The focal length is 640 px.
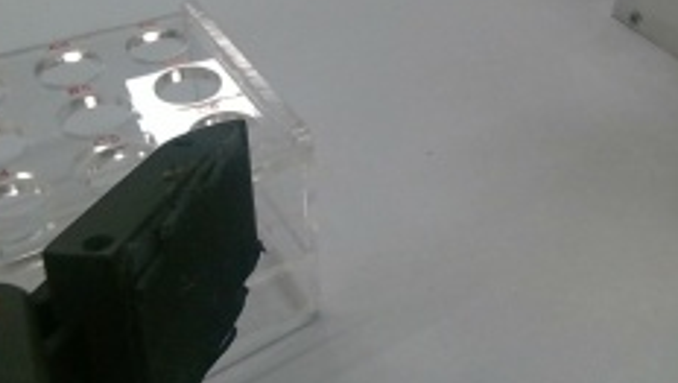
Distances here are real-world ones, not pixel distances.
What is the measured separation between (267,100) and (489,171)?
117mm

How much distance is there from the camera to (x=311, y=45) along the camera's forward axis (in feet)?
1.053

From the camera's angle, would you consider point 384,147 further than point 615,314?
Yes

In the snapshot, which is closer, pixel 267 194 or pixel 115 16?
pixel 267 194

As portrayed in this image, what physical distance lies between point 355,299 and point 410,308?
0.019m

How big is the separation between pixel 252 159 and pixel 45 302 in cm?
8.8

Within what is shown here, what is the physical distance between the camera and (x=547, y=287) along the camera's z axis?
21.4 centimetres

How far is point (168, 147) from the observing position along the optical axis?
0.307ft

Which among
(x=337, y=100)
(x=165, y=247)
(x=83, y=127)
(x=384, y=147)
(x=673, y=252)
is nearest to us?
(x=165, y=247)

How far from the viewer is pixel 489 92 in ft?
0.962

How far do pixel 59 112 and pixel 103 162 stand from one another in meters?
0.024

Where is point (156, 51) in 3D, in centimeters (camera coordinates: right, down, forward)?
(-5.2, -4.1, 19.0)

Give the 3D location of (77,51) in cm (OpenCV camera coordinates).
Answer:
(-7.3, -4.0, 19.0)

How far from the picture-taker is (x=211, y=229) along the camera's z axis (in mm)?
86

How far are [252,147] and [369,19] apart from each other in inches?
7.93

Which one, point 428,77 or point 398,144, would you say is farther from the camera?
point 428,77

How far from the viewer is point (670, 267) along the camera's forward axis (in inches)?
8.59

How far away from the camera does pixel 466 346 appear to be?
0.200 m

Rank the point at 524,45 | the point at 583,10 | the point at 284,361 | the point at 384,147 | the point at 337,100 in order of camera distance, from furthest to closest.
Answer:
the point at 583,10 → the point at 524,45 → the point at 337,100 → the point at 384,147 → the point at 284,361

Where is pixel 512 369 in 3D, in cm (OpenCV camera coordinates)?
(5.4, 5.5, 19.3)

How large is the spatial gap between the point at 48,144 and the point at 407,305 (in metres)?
0.115

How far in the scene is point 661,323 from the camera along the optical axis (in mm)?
203

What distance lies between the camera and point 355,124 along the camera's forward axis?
0.276m
